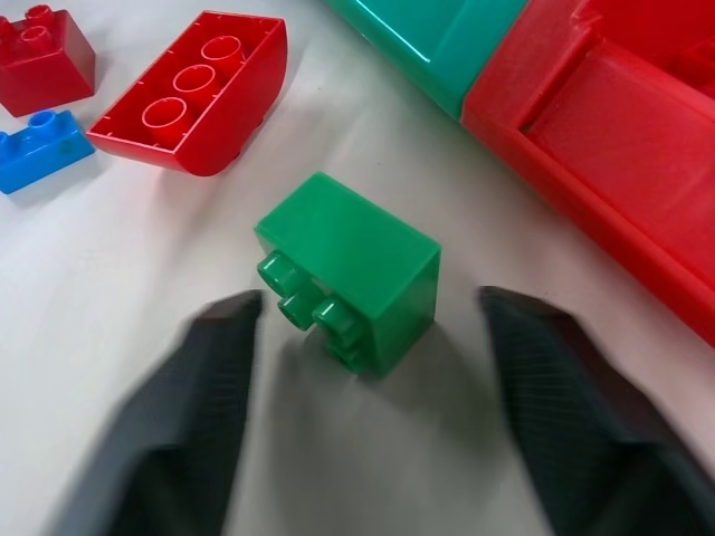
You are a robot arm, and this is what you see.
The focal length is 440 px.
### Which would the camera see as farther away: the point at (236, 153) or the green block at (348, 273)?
The point at (236, 153).

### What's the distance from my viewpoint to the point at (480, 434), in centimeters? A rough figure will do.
About 9 centimeters.

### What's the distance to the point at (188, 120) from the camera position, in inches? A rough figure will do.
About 5 inches.

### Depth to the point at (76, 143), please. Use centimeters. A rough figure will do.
About 15 centimeters.

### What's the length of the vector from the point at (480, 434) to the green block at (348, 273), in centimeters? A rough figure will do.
About 4 centimeters.

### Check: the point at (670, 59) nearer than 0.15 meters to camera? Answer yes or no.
Yes.

